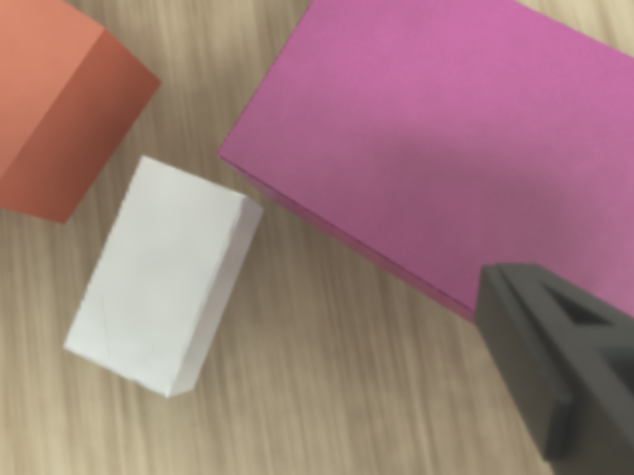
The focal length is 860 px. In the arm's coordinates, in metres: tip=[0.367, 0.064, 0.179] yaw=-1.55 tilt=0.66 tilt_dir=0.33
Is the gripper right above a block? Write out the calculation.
Block: pixel (163, 278)
Where the gripper would land, going straight down: (284, 306)
Error right in the picture ≈ -0.027 m
Error up in the picture ≈ 0.007 m
Picture right, in the arm's axes = (cos(yaw), sin(yaw)) = (cos(-1.55), sin(-1.55)) = (0.021, -1.000)
Picture up, in the arm's axes = (-sin(yaw), cos(yaw)) = (1.000, 0.021)
Move = error right × picture right + error up × picture up = -0.027 × (0.021, -1.000) + 0.007 × (1.000, 0.021) = (0.006, 0.027) m
Goal = tip + move = (0.367, 0.064) + (0.006, 0.027) = (0.373, 0.091) m
Length of the move = √(0.006² + 0.027²) = 0.028 m
Lined up (within 0.02 m)? 0.028 ≥ 0.02, so no
